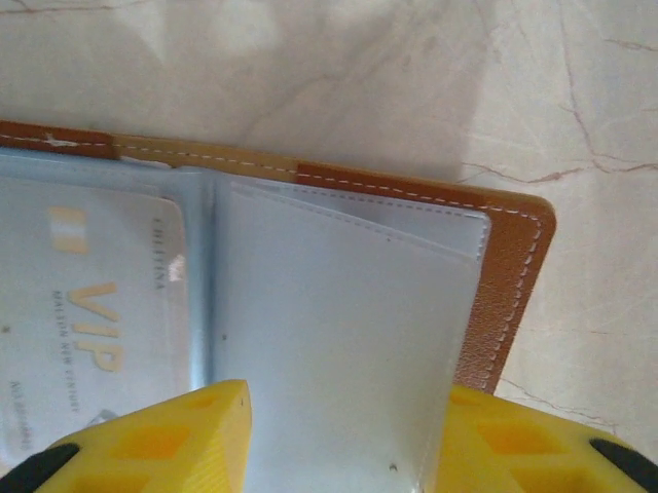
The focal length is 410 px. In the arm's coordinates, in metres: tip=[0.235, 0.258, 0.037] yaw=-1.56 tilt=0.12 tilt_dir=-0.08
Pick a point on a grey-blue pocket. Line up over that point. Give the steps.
Grey-blue pocket: at (339, 329)
Where the gripper would land: (330, 389)
Gap right in the image ≈ 0.002 m
Gap up in the image ≈ 0.016 m
Image right, in the arm's axes = (cos(yaw), sin(yaw)) = (cos(-1.56), sin(-1.56)) = (0.011, -1.000)
Image up, in the arm's axes = (-sin(yaw), cos(yaw)) = (1.000, 0.011)
Move = gap right × image right + gap up × image up = 0.002 × (0.011, -1.000) + 0.016 × (1.000, 0.011) = (0.016, -0.002) m
Target = tip + move = (0.235, 0.258) + (0.016, -0.002) = (0.251, 0.256) m
Length of the move = √(0.016² + (-0.002)²) = 0.016 m
Lined up to begin with (within 0.02 m)? 0.016 < 0.02, so yes
